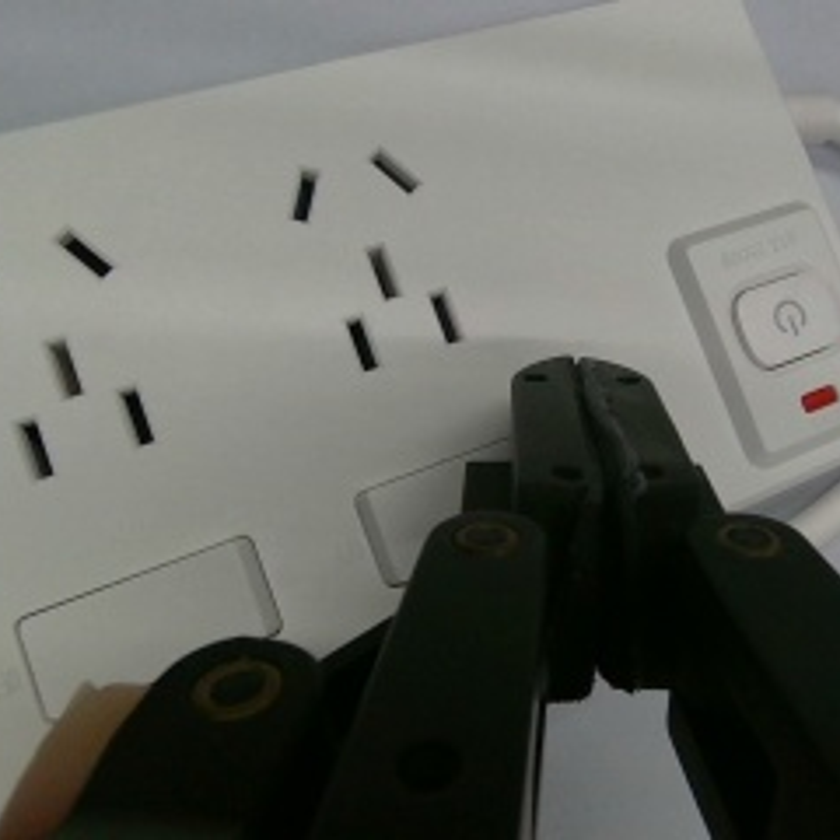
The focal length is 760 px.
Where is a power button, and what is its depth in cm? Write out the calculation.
Position in the image: (785, 309)
Edges: (774, 280), (802, 355)
Span in pixels = √((802 − 774)² + (355 − 280)²) = 80 px
Actual span ≈ 1.3 cm
Depth = focal length × actual span ÷ span in pixels = 760 × 1.3 ÷ 80 = 12.3 cm
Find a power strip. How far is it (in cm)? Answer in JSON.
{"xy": [169, 320], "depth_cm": 10.3}
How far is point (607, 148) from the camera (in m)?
0.121
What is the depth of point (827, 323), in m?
0.122
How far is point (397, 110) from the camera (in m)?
0.115
